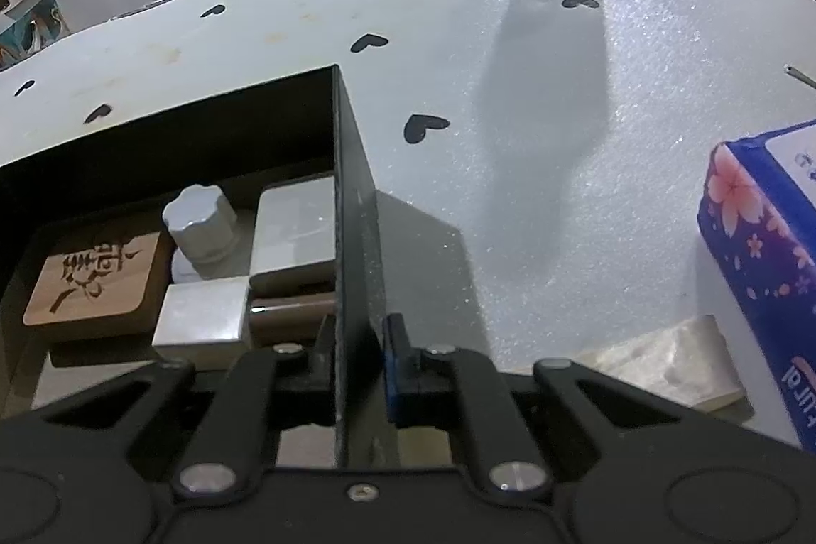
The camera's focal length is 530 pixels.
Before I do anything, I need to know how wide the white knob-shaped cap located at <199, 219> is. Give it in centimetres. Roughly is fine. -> I'd estimate 3 centimetres.
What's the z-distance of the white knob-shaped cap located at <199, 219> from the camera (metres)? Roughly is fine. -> I'd estimate 0.20 metres.
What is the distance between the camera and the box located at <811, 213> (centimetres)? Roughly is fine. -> Roughly 12 centimetres.
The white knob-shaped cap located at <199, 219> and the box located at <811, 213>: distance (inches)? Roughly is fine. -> About 9 inches apart.
